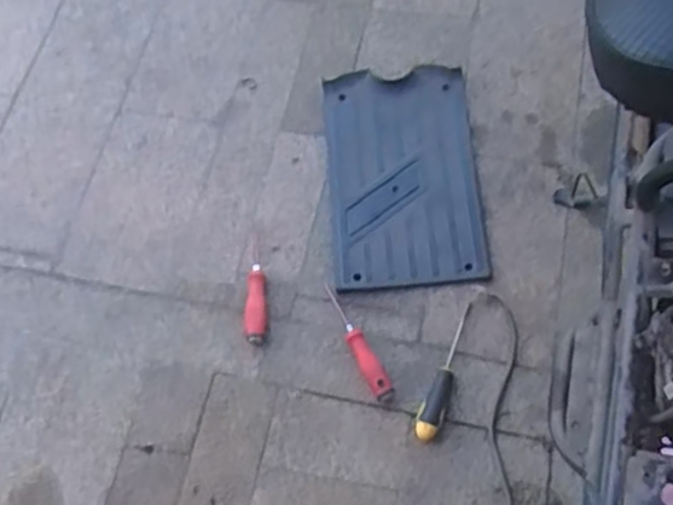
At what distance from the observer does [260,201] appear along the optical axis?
127.5 cm

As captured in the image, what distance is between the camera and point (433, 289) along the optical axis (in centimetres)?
116.4

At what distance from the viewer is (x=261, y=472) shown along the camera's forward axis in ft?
3.51

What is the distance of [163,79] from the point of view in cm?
140.8

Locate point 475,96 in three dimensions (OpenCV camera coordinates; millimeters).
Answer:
(240, -270, 1315)

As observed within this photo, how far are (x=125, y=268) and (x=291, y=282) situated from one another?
269mm

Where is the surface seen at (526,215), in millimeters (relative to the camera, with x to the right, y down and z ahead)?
(302, -59, 1208)

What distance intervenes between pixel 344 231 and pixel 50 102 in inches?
23.51

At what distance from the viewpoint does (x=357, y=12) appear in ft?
4.68

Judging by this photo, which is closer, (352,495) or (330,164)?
(352,495)

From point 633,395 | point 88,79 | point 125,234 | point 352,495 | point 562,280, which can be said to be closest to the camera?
point 633,395

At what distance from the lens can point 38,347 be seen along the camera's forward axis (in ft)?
3.91

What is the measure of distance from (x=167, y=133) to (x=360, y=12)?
418 millimetres

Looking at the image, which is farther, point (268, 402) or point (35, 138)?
point (35, 138)

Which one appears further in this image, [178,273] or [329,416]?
[178,273]

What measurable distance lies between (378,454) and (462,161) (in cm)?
50.0

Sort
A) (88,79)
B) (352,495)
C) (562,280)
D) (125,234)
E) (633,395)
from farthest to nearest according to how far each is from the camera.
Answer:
(88,79) > (125,234) > (562,280) > (352,495) > (633,395)

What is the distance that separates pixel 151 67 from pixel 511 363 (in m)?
0.84

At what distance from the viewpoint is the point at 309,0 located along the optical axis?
1.45m

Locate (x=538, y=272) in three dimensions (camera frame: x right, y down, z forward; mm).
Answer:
(308, 30, 1158)

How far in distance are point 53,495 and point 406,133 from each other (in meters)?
0.77

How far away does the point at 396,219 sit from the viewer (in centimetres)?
122.6

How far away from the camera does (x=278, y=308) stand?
1180 mm
